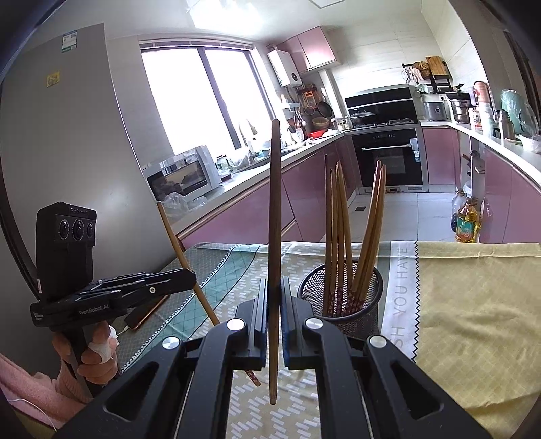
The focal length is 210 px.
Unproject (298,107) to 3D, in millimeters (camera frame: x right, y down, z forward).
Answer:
(322, -1550, 2205)

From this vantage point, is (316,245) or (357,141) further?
(357,141)

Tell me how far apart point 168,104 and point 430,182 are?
260.4 centimetres

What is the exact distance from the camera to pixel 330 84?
212.7 centimetres

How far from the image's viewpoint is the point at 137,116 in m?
0.99

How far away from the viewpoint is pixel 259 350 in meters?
0.07

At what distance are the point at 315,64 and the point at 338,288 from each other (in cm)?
277.8

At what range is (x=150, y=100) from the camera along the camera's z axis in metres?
1.04

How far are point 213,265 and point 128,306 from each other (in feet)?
1.31

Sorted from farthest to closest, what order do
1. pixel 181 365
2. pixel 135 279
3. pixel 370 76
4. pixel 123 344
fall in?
pixel 370 76 > pixel 123 344 > pixel 135 279 > pixel 181 365

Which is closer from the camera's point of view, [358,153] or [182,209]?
[182,209]

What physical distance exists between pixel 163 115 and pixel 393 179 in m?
2.32

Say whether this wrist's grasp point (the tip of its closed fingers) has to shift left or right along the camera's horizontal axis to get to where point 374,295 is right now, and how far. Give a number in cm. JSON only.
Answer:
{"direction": "right", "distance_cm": 9.9}

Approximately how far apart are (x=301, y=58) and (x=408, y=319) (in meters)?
2.91

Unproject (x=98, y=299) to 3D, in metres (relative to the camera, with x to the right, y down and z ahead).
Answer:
(-0.122, 0.046, 0.103)

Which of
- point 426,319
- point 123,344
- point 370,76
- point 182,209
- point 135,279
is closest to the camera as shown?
point 135,279

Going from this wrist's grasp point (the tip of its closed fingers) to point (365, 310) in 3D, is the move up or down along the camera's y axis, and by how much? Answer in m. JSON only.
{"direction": "down", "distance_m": 0.030}

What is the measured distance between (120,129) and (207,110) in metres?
1.31

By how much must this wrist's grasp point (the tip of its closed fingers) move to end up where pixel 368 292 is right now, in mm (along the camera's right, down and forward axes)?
(103, 27, 72)

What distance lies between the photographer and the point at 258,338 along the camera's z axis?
7.3 cm

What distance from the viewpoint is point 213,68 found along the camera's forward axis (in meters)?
1.51

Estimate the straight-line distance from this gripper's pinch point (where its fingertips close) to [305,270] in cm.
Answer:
26.6

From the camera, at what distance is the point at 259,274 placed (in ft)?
1.38

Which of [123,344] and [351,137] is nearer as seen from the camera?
[123,344]

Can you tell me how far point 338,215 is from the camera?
223mm

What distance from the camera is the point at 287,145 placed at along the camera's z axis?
2209 mm

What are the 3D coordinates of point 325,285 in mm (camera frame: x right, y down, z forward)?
(61, 59, 228)
